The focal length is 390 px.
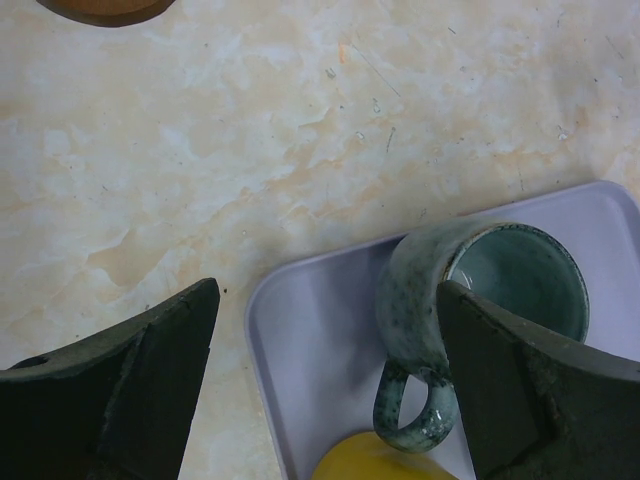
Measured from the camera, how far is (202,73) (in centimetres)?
24.7

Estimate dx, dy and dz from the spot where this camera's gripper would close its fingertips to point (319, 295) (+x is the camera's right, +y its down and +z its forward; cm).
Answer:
(-0.4, 1.5, 9.5)

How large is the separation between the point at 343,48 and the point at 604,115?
22.2 centimetres

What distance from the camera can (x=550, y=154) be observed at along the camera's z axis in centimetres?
29.9

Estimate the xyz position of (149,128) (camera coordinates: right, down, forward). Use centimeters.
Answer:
(-10.7, -6.8, 23.6)

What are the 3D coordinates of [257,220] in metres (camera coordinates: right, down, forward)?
(-0.042, -0.013, 0.244)

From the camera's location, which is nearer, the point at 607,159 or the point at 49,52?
the point at 49,52

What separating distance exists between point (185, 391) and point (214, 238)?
0.431 feet

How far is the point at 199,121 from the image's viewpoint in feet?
0.798

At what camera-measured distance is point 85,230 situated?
222 mm

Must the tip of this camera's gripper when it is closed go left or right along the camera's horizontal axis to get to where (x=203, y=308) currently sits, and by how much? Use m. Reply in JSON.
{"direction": "left", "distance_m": 0.043}

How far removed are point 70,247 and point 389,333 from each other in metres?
0.184

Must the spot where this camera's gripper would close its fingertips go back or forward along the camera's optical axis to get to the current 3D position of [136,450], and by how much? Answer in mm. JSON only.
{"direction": "back", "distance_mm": 61}

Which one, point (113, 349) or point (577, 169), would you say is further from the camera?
point (577, 169)

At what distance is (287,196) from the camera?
0.820 ft

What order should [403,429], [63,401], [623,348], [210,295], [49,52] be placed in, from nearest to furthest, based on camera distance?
[63,401] < [210,295] < [403,429] < [49,52] < [623,348]

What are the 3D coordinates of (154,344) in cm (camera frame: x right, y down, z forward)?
(-4.2, 2.6, 9.6)

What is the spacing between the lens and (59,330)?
21.3cm

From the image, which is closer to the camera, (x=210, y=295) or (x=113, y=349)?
(x=113, y=349)

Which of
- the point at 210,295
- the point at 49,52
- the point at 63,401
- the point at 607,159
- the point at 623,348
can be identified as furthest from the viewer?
the point at 607,159

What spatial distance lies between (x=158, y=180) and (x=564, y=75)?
0.318 meters

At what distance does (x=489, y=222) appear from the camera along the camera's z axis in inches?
7.20

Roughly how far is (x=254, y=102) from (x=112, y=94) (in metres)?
0.085

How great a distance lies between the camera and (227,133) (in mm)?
246

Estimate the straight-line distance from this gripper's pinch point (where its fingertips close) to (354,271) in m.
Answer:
0.103

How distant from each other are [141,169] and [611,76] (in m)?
0.372

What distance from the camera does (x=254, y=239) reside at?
242 mm
